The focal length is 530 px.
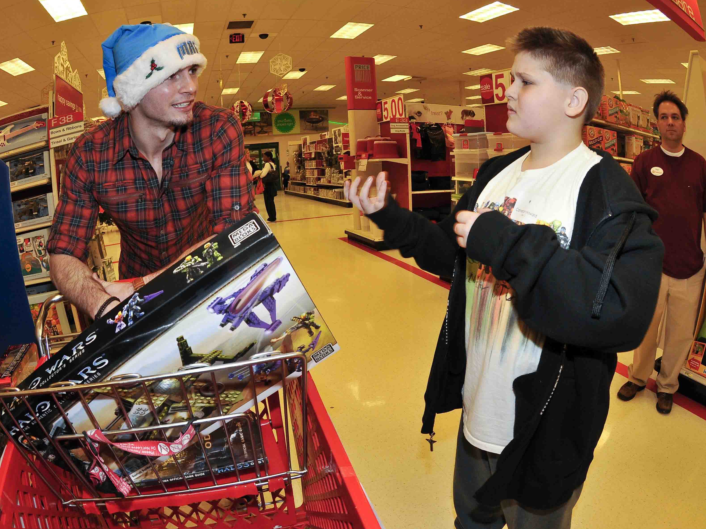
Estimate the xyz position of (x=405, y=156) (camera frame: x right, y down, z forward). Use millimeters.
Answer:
(816, -1704, 8386)

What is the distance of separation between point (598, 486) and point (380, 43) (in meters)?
12.4

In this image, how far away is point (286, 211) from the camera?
49.3 feet

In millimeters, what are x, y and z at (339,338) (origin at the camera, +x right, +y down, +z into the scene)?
(-109, 590, 4183)

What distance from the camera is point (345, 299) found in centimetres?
536

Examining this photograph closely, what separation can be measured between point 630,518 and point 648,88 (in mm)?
20338

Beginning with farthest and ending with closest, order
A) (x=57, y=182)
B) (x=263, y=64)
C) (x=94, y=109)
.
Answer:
1. (x=94, y=109)
2. (x=263, y=64)
3. (x=57, y=182)

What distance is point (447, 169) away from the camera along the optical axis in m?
8.53

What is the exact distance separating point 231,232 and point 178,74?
2.76ft

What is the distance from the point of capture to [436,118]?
9.02 m

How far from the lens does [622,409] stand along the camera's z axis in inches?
119

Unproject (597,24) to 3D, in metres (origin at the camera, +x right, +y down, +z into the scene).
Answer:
(5.10, -5.01, 11.28)

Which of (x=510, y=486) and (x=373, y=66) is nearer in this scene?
(x=510, y=486)

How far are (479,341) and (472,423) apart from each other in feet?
0.79

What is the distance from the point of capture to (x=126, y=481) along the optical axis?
35.0 inches

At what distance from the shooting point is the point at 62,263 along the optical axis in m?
1.25

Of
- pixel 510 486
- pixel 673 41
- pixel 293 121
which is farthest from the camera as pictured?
pixel 293 121

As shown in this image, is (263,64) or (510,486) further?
(263,64)

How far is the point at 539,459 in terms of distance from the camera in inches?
50.5

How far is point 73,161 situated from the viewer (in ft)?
4.74

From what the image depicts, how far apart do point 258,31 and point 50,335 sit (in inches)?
414

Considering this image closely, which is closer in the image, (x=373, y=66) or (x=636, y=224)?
(x=636, y=224)

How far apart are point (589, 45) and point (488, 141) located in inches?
193
